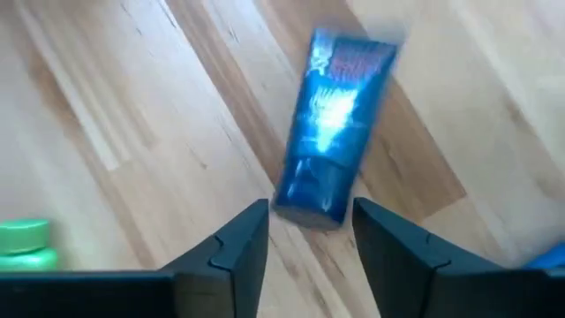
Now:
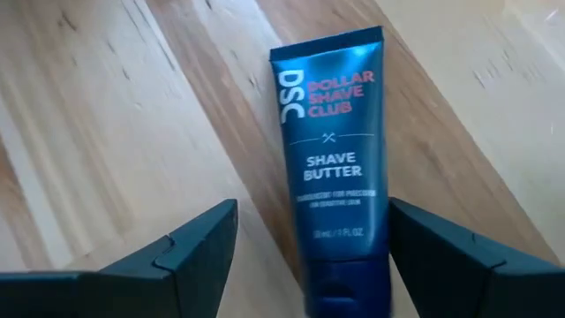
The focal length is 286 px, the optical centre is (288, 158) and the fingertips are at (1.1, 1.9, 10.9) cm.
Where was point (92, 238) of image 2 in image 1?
[129, 150]
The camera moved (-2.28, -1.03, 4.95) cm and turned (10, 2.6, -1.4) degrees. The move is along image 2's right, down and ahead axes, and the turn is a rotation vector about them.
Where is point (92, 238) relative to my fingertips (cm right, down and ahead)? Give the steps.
Match in image 1: (129, 150)
Lens distortion: too large to triangulate
Estimated depth ≈ 11.8 cm
Right of the camera ≈ -8.2 cm
Down from the camera ≈ 3.4 cm
From the fingertips = (right, down, depth) - fingertips = (-8.2, 3.4, 11.8) - (1.1, 1.9, 10.9) = (-9.3, 1.5, 0.9) cm
Would closing now pinch that exact spot? no
